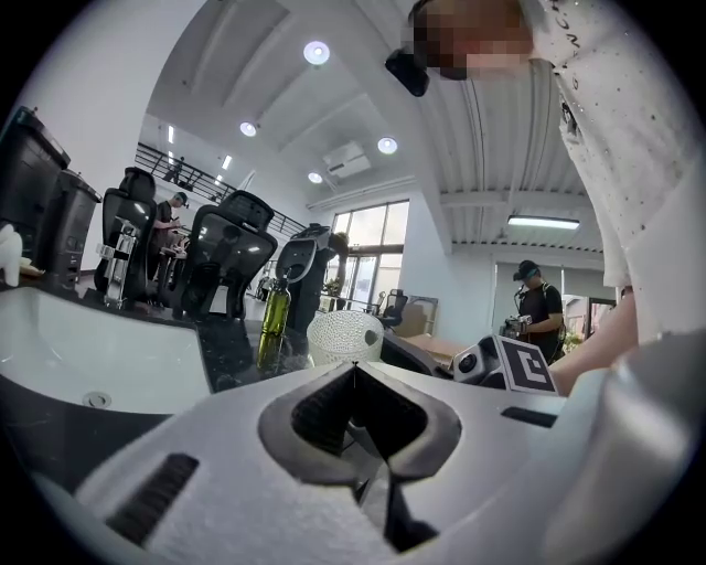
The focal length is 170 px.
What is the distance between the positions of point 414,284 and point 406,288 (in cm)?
24.6

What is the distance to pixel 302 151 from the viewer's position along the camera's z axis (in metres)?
4.489

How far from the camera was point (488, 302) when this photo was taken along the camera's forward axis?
3470mm

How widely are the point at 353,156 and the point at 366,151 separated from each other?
1.389 feet

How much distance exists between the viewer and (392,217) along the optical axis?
507.8 cm

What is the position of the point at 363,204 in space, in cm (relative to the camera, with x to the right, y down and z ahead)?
(29.9, -271.6, 556.0)

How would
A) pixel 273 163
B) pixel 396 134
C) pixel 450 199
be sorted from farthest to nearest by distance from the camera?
1. pixel 273 163
2. pixel 450 199
3. pixel 396 134

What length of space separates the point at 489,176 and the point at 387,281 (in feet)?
11.675

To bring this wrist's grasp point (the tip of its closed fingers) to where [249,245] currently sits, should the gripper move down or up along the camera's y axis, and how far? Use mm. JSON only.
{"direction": "up", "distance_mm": 261}

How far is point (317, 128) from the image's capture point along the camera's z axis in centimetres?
366.5

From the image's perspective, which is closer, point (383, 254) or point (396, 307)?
point (396, 307)

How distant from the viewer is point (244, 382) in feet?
0.572

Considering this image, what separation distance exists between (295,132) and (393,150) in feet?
9.744

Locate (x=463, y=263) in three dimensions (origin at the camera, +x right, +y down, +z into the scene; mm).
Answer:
(2862, -484, 3918)

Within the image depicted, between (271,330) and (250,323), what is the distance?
0.360 ft

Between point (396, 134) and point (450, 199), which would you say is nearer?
point (396, 134)

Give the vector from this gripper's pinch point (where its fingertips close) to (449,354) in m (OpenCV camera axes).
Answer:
(0.681, 0.482, 0.954)

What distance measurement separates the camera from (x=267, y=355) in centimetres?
28.1

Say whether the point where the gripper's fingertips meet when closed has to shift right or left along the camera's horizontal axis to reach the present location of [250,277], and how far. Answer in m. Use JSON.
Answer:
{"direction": "left", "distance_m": 0.681}

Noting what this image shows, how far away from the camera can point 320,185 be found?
589.0 centimetres

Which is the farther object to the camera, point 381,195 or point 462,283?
point 381,195

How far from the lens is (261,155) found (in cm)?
445.2

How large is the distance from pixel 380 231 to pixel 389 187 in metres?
1.505

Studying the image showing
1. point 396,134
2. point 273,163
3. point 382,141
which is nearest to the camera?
point 396,134

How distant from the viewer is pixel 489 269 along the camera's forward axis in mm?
3584

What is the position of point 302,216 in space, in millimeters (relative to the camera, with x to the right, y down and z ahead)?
(-2006, -2493, 6010)

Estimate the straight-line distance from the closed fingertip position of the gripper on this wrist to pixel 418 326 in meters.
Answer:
4.532
